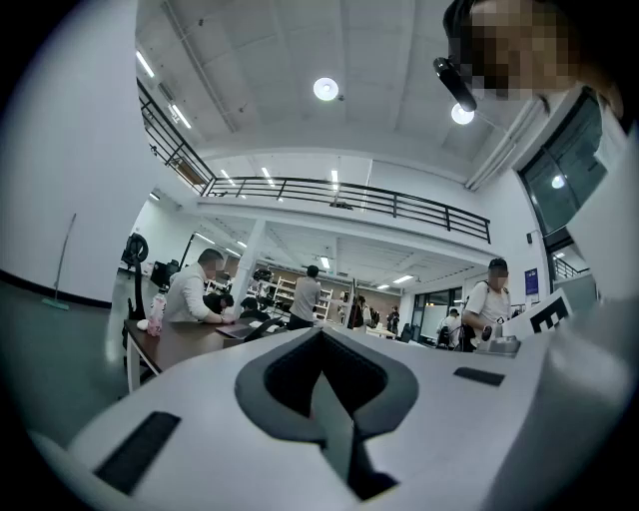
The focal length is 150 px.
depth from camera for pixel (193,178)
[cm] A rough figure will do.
314 centimeters
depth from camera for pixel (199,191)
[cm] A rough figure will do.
346 centimeters
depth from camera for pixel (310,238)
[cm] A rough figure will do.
378 centimeters
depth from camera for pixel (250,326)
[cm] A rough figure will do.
108 centimeters
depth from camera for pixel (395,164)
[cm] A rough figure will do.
348 centimeters
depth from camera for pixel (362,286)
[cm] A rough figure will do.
603 centimeters
